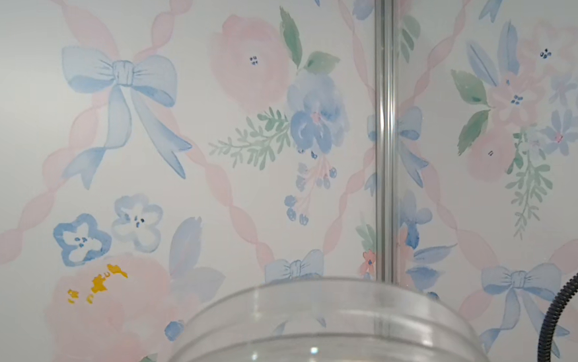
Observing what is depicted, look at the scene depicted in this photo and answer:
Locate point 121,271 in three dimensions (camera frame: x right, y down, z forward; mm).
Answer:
(-215, 115, 601)

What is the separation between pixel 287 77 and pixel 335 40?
14.4 centimetres

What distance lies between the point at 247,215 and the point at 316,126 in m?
0.219

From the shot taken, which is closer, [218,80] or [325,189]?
[218,80]

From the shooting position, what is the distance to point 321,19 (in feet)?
2.858

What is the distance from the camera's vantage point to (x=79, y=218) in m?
0.578

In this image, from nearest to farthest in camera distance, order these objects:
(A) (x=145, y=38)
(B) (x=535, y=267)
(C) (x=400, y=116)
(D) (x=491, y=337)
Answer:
1. (A) (x=145, y=38)
2. (B) (x=535, y=267)
3. (D) (x=491, y=337)
4. (C) (x=400, y=116)

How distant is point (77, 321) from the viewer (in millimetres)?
559

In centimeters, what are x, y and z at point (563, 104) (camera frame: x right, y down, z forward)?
(44.1, -11.3, 69.5)

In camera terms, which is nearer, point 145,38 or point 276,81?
point 145,38

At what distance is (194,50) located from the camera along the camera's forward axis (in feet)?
2.306

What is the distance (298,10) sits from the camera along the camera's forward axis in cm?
83.7

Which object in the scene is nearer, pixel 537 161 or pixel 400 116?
pixel 537 161

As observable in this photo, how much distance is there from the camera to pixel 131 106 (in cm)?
63.7

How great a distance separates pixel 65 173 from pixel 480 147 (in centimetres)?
65.4

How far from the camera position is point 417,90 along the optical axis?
35.87 inches

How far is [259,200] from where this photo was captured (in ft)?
2.482

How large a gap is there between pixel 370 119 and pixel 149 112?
46.4 cm

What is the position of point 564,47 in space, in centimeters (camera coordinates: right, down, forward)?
(43.7, -19.4, 70.0)

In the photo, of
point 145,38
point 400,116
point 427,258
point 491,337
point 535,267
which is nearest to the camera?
point 145,38

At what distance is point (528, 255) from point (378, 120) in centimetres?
40.0

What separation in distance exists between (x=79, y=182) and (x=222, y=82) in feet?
0.833

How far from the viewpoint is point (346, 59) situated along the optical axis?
0.908m
